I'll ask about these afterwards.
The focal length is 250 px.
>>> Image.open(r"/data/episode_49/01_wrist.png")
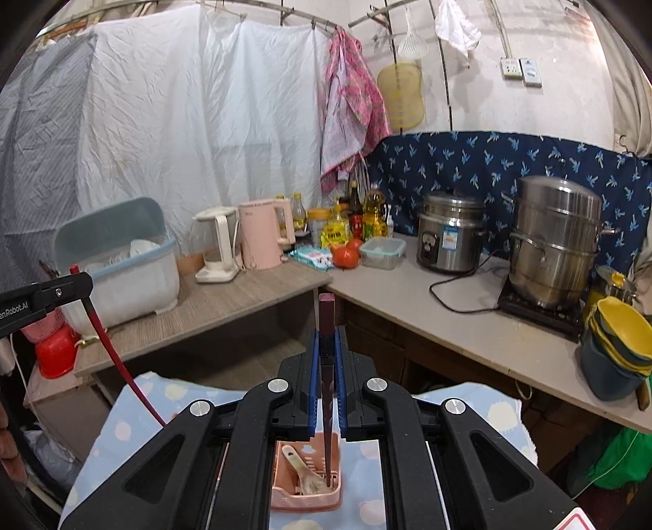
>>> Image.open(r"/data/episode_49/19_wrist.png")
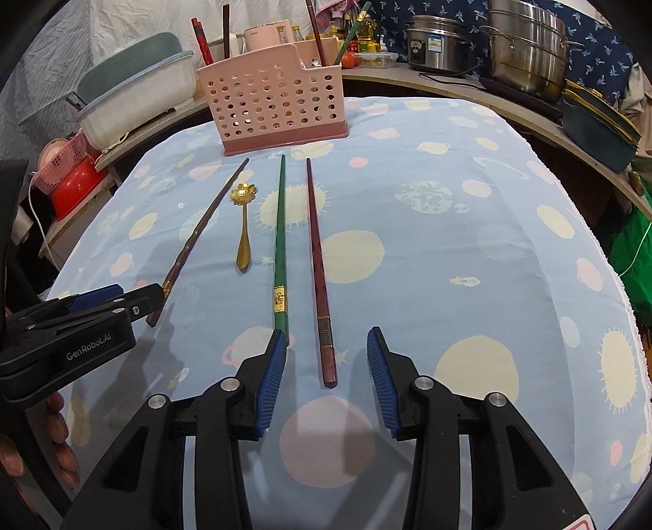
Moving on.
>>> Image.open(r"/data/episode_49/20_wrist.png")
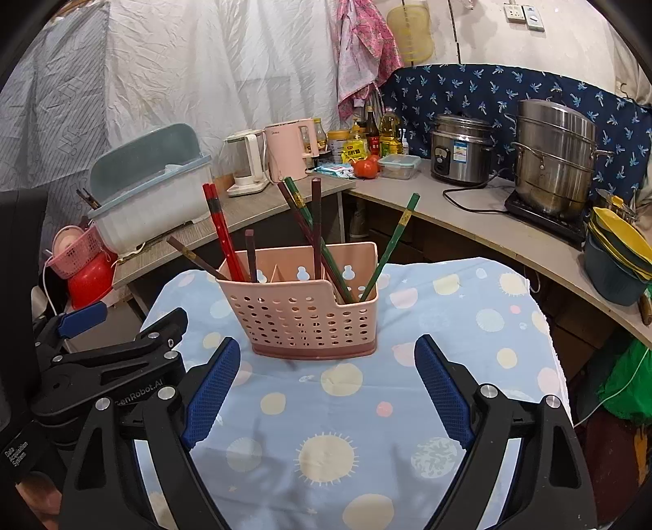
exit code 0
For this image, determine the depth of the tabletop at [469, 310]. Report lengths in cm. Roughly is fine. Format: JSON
{"answer_cm": 36}
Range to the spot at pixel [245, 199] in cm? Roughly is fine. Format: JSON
{"answer_cm": 80}
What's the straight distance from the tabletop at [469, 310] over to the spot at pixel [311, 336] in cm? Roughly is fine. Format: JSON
{"answer_cm": 25}
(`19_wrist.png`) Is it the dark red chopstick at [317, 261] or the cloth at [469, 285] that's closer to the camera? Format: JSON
{"answer": "cloth"}
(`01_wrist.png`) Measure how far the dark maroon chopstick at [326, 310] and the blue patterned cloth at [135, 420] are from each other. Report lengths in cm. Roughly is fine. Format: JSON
{"answer_cm": 50}
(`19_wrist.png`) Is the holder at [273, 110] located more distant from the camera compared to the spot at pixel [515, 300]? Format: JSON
{"answer": true}
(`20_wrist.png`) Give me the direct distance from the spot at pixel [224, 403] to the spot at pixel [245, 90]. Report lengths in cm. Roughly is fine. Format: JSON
{"answer_cm": 107}
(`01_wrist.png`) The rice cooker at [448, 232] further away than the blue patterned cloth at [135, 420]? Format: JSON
{"answer": true}
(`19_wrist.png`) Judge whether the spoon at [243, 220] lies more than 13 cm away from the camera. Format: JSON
{"answer": true}
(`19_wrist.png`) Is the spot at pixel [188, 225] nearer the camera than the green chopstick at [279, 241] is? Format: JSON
{"answer": false}
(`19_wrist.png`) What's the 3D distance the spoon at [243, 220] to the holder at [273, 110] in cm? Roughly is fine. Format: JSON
{"answer_cm": 17}
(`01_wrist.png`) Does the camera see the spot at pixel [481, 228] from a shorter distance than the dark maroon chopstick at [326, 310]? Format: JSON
{"answer": false}
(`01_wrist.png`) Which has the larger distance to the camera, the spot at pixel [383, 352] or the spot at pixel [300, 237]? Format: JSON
{"answer": "spot at pixel [300, 237]"}
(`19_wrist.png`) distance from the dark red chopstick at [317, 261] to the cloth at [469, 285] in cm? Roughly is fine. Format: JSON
{"answer_cm": 10}
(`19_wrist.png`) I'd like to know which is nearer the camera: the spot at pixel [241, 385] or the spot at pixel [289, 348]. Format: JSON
{"answer": "spot at pixel [241, 385]"}
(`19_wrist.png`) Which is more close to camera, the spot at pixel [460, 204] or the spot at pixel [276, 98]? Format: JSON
{"answer": "spot at pixel [460, 204]"}
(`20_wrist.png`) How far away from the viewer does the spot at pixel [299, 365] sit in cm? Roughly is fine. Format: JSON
{"answer_cm": 34}
